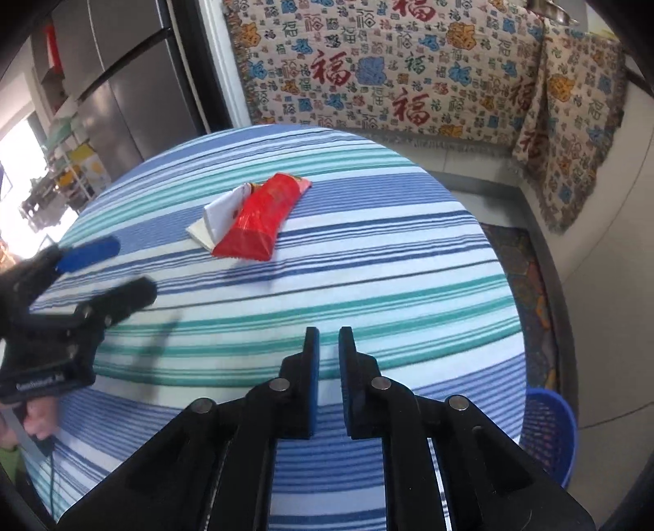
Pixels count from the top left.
Please determine whether the point at column 409, row 294 is closer to the camera than the point at column 319, row 213. (Y/N) -> Y
In this image, which is closer: the point at column 273, row 92 or the point at column 181, row 384? -> the point at column 181, row 384
Estimate the distance from the camera to the point at column 462, row 337. -> about 13.6 cm
What's the depth of the point at column 480, row 261 in this frame? -> about 16.8 cm
How long would a straight line from the point at column 409, row 294 to the point at column 462, row 337 be? -> about 4.6 cm
What distance is the point at column 187, row 266 from the camera at? -> about 19.1 cm
